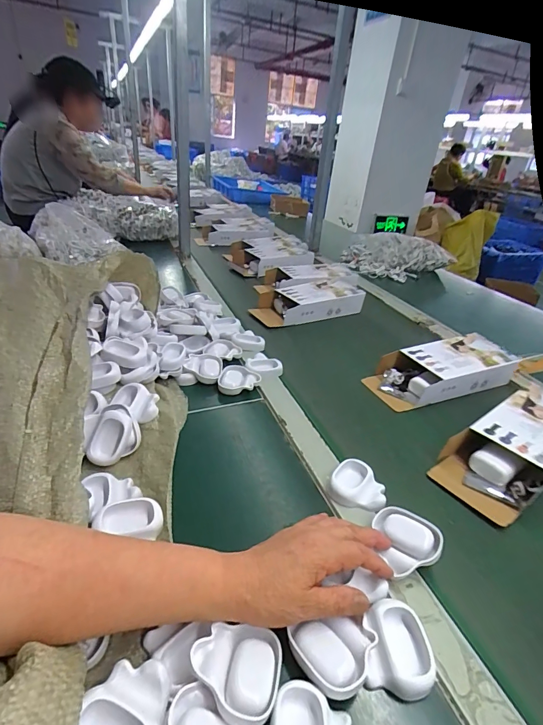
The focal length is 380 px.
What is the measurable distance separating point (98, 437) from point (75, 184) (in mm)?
1375

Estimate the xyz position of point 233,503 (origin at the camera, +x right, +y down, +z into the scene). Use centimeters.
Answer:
(-4.1, 14.9, 39.9)

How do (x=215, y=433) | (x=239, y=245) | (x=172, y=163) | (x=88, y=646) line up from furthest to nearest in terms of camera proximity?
(x=172, y=163) > (x=239, y=245) > (x=215, y=433) > (x=88, y=646)

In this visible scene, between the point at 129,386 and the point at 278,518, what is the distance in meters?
0.25

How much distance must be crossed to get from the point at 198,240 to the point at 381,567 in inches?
44.40

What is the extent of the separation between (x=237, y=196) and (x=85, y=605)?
6.604 ft

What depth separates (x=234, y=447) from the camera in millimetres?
469

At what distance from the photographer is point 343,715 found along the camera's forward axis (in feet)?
0.83

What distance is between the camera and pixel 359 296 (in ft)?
2.71

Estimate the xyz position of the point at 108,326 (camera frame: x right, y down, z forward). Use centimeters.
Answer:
(-24.2, -5.3, 56.2)

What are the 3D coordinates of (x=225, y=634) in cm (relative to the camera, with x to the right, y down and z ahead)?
(-3.5, 20.5, 28.4)

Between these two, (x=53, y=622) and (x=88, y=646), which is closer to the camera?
(x=53, y=622)

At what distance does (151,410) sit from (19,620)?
24.9 cm

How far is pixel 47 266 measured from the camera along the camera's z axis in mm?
563

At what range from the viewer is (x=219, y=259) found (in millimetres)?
1121

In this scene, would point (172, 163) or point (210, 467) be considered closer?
point (210, 467)

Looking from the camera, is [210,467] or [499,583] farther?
[210,467]

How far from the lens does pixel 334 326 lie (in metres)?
0.79

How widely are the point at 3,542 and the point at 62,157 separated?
148.3cm

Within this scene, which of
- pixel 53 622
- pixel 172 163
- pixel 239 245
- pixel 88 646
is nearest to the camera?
pixel 53 622

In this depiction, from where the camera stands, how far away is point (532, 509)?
411 millimetres

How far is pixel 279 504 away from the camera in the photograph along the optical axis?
40.6 cm

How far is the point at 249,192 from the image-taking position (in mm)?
1957
